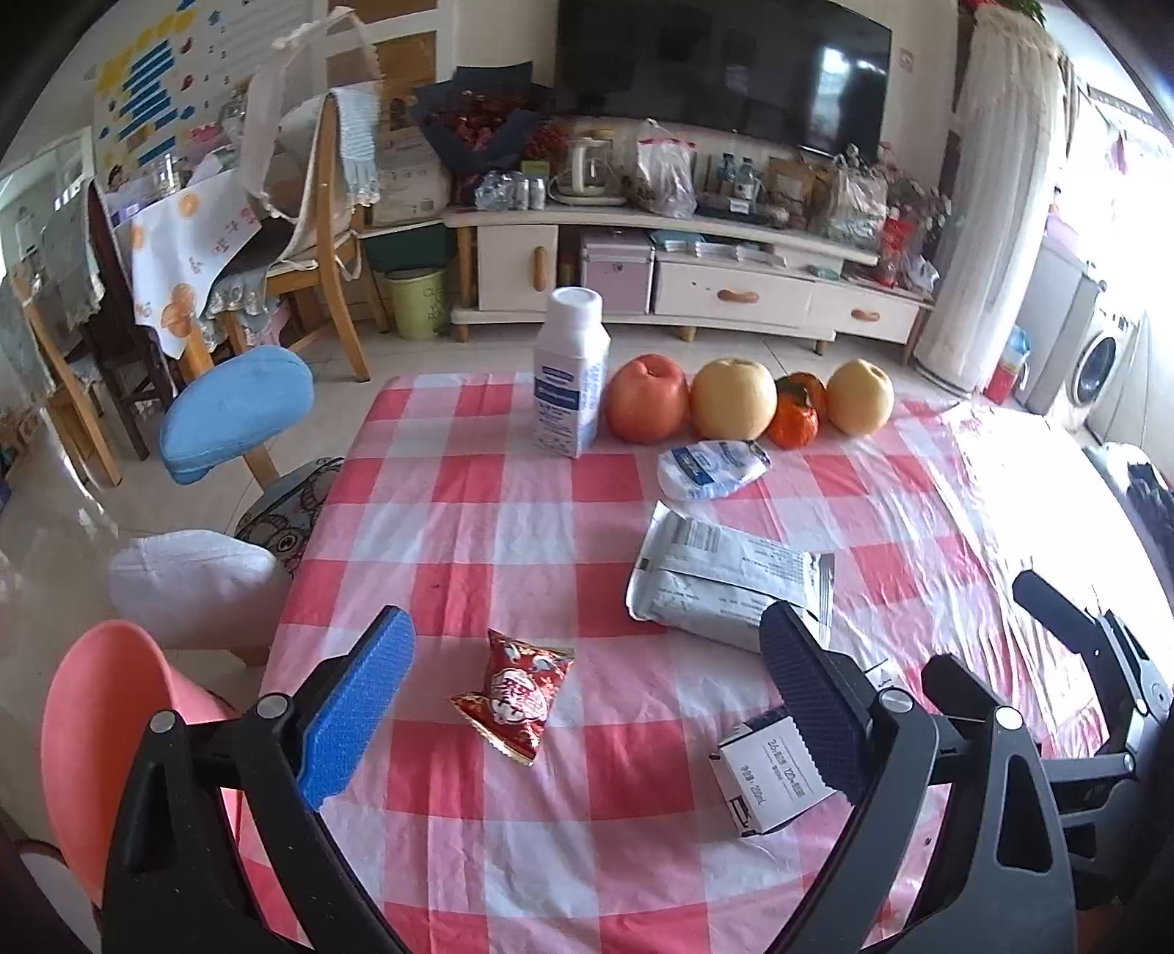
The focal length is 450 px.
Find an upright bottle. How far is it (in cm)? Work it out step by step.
Pixel: (569, 374)
Endpoints: (533, 366), (605, 376)
Span in pixels = sqrt((605 - 533)^2 + (376 - 366)^2) = 73 px
Actual span ≈ 5.5 cm
Depth = focal length * actual span / span in pixels = 450 * 5.5 / 73 = 33.9 cm
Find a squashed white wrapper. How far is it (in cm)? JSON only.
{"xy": [712, 470], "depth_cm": 34.5}
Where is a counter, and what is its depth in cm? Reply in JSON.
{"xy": [455, 470], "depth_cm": 36.4}
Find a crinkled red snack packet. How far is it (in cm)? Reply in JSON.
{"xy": [516, 690], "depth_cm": 21.3}
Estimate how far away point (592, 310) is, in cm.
30.3
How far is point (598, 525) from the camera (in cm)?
33.0
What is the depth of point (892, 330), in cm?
141.3
